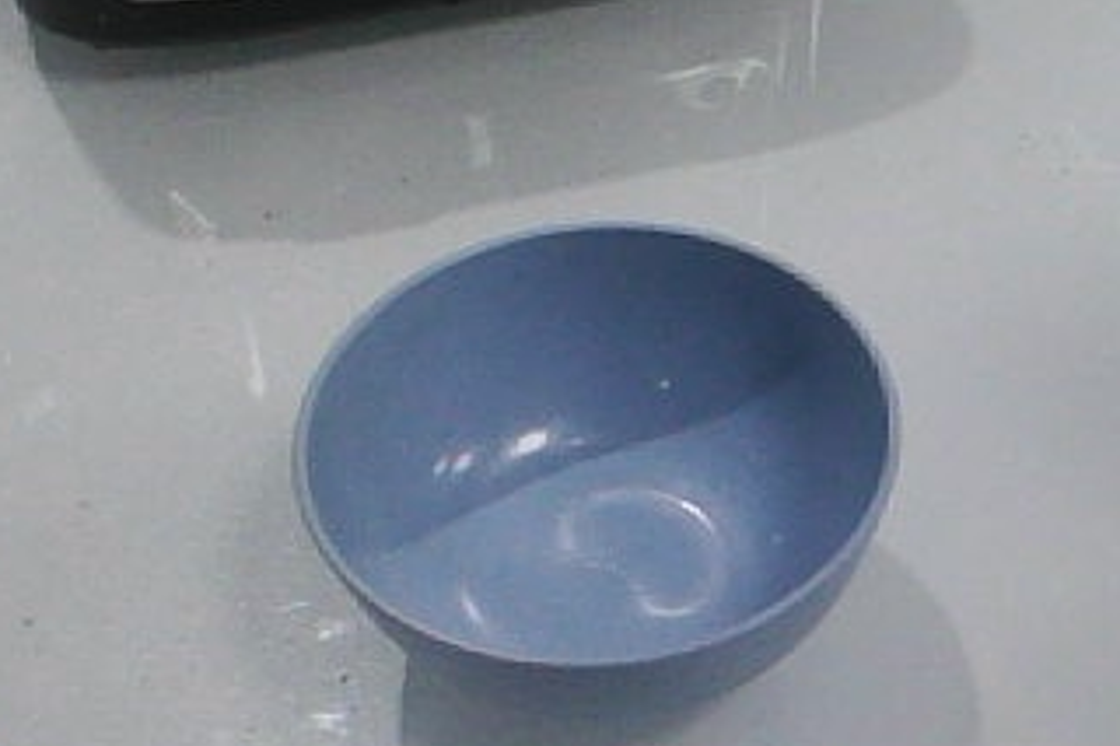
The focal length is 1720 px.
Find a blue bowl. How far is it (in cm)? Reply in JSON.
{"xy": [593, 460], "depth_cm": 44.2}
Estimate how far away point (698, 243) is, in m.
0.421
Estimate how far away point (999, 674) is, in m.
0.408
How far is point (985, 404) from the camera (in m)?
0.461
